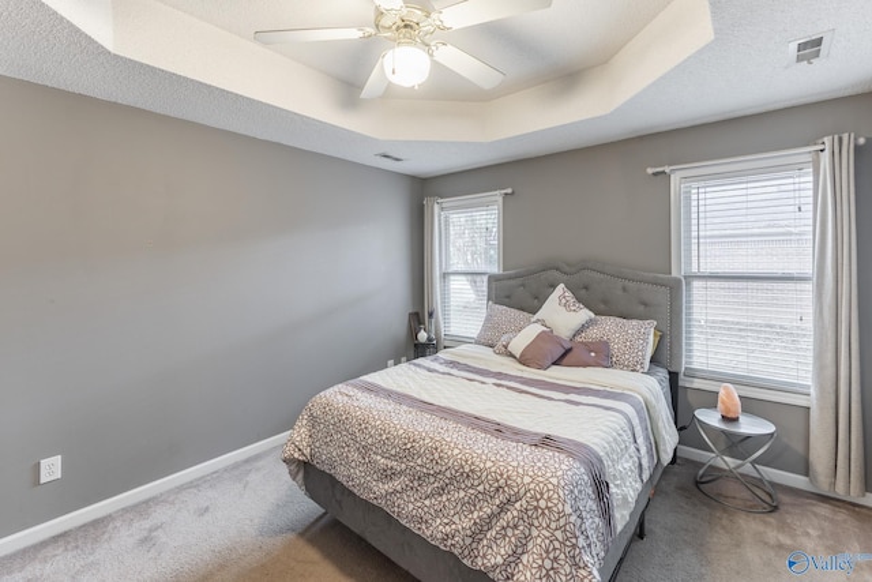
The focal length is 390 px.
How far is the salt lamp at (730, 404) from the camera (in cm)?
239.6
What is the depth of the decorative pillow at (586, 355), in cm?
271.5
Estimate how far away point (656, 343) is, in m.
2.861
